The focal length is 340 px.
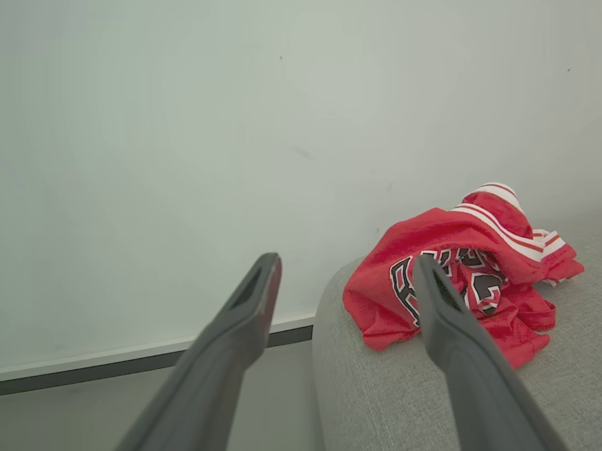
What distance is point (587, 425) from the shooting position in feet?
0.57

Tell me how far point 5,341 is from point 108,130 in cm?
49.7

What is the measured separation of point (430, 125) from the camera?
2.031ft

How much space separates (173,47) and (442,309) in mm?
600

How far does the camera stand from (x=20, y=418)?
2.333 ft

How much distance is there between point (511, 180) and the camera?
668 mm

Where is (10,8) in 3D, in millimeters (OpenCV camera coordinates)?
(-406, -304, 522)

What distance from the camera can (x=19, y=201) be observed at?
62.6 centimetres

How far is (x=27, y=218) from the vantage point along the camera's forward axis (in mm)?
639

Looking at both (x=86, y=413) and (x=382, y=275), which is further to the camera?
(x=86, y=413)

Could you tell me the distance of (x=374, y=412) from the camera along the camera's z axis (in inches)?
10.10

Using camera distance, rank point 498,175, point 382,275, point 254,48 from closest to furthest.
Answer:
point 382,275 → point 254,48 → point 498,175

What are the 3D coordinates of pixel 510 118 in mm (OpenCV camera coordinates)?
(412, -215, 620)

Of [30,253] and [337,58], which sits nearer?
[337,58]

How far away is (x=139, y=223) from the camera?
0.66m

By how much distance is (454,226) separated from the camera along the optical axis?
25.8 centimetres

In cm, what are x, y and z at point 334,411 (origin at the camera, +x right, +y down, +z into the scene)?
(3.1, 17.7, 30.9)

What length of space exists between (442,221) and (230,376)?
0.769ft

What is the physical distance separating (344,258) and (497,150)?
389 millimetres

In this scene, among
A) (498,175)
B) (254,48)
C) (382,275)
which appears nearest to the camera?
(382,275)

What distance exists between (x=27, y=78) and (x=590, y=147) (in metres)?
1.04

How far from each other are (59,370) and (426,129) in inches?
35.47
